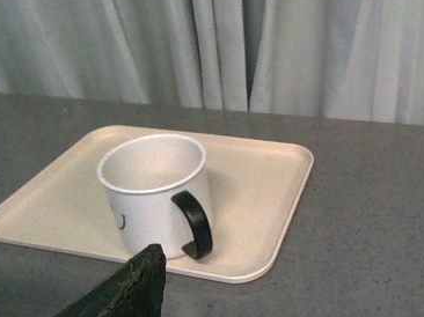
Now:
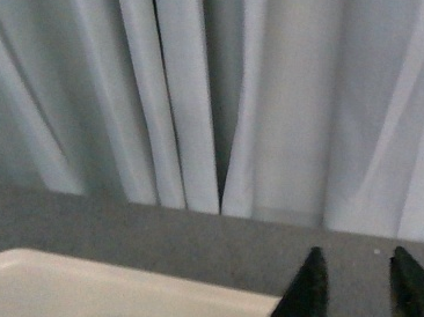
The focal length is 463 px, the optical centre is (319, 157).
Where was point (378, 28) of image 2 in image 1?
out of view
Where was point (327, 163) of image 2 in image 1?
[322, 64]
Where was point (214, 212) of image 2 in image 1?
[244, 110]
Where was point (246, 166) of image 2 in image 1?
[267, 69]
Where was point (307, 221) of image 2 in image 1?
[310, 112]
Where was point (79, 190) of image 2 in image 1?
[147, 100]
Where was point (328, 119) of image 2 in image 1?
[322, 30]
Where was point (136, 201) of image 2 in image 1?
[188, 105]
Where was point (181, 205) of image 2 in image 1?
[220, 106]
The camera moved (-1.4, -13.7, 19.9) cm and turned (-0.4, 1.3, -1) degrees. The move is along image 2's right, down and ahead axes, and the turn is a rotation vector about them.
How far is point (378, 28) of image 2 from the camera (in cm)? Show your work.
Match in image 1: out of view, so can't triangulate
Depth by eye ≈ 32.2 cm
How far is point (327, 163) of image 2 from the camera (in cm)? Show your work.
Match in image 1: (322, 64)
Lens distortion: small
With the camera's turn undone = (322, 64) rotated by (0.4, -1.3, 1) degrees = (313, 61)
Shift in y = 61 - 163 = -102 px
Pixels from centre = 61 - 157 = -96 px
Depth = (focal length · move down - pixels from centre · move ahead) / shift = (463 · (-13.7) - (-96) · 19.9) / (-102) = (-6343.1 - (-1910.4)) / (-102) = -4432.7 / (-102) = 43.5 cm
